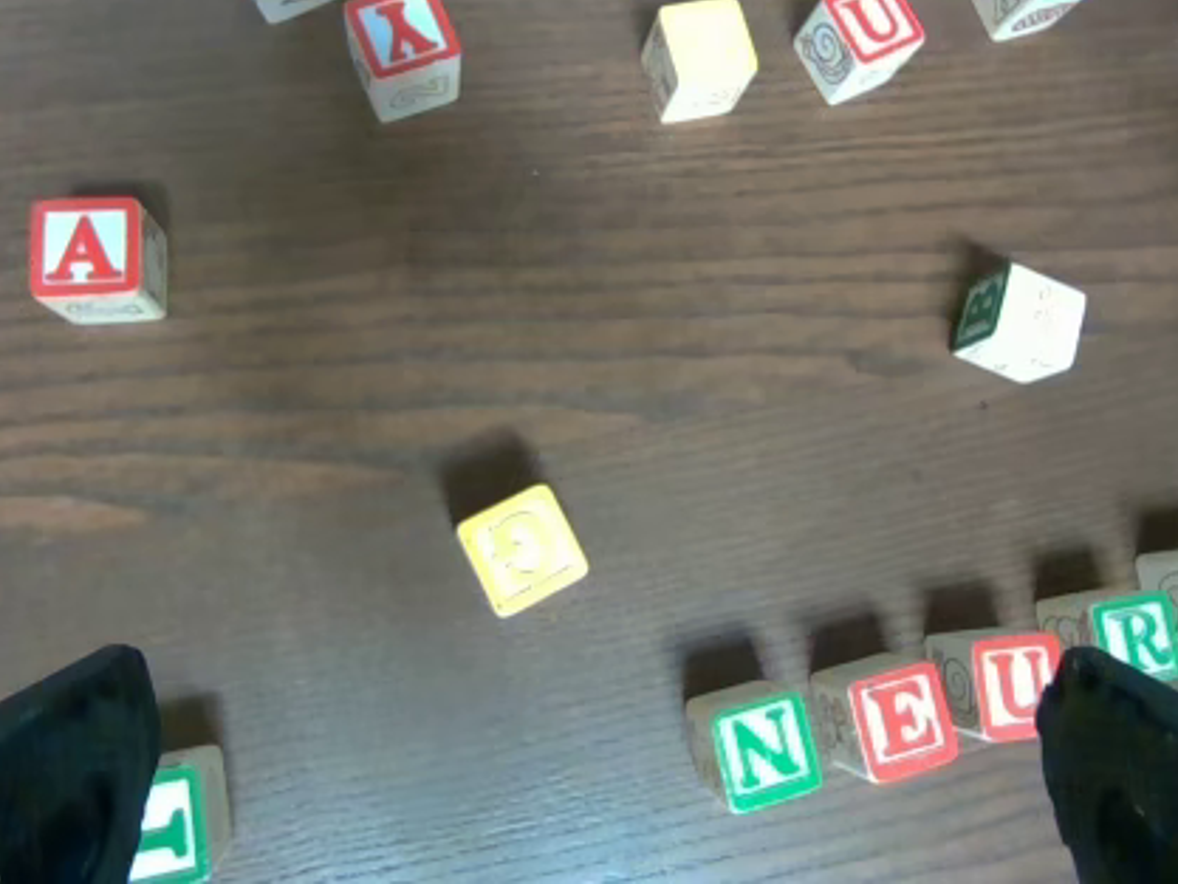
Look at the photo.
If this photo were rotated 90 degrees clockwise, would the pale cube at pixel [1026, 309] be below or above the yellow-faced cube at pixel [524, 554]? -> Below
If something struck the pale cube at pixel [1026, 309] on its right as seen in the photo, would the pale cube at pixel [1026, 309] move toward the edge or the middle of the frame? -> The middle
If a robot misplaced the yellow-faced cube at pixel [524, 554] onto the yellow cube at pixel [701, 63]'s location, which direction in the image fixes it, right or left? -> Left
